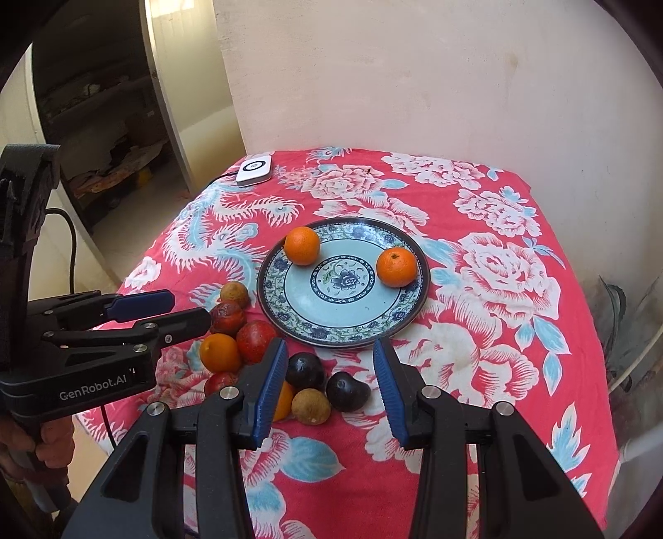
Question: How far does the camera sit from the point at column 407, row 339? Round it. Tell me briefly.
Answer: About 18 cm from the camera.

Question: which of the point at column 125, row 219 and the point at column 251, row 413 does the camera see from farther away
Answer in a sentence.
Answer: The point at column 125, row 219 is deeper.

Question: Report the depth value at the point at column 144, row 159. Round it. Tell me briefly.
Answer: About 204 cm.

Question: From this vantage point, how far off is the point at column 477, row 200? Round it. Answer in a sentence.
Answer: The camera is 30 cm from the point at column 477, row 200.

Question: Compute the depth of the point at column 272, row 285 in camera coordinates. Round it. Tell me briefly.
Answer: Close to 22 cm.

